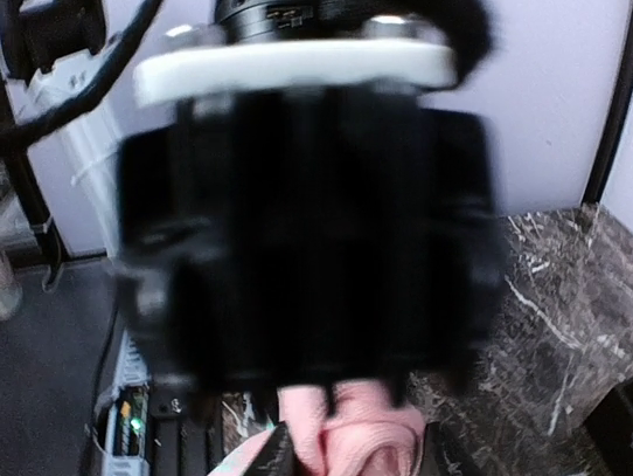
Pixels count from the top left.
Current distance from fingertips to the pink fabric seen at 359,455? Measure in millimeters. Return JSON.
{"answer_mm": 15}
